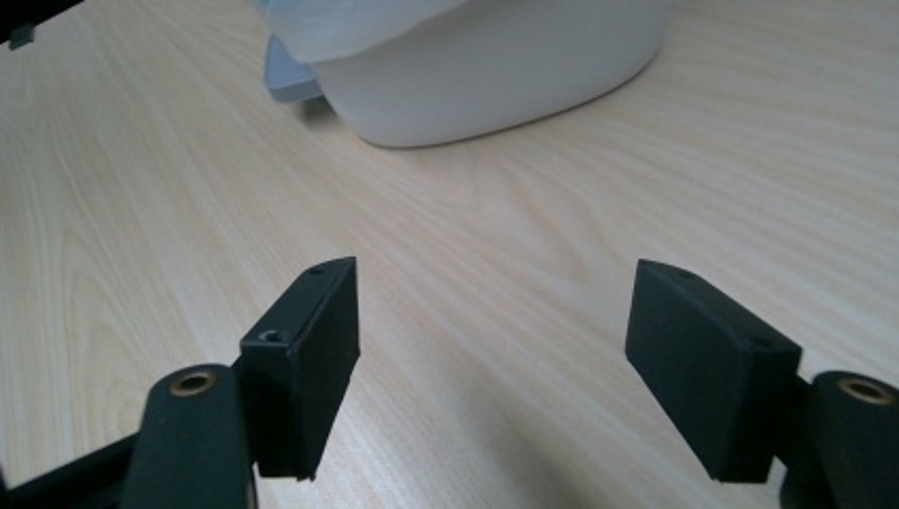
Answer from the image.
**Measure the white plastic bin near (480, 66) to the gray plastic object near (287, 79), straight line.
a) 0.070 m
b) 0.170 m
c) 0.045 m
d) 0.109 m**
d)

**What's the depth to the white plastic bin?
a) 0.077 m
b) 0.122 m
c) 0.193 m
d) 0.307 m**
c)

